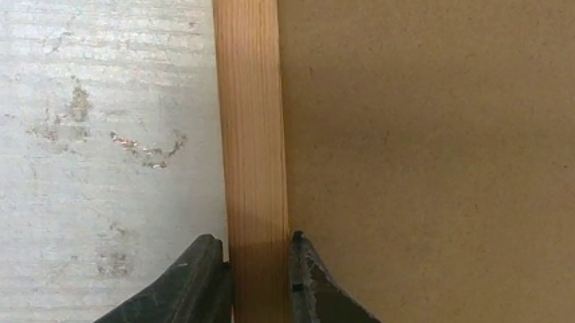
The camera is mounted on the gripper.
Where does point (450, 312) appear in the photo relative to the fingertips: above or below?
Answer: below
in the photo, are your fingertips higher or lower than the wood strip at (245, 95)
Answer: lower
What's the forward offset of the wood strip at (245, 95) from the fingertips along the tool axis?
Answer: ~1.0 inches
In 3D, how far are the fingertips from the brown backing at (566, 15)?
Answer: ~4.0 inches
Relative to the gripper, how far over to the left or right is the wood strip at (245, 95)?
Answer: 0.1 inches to the left
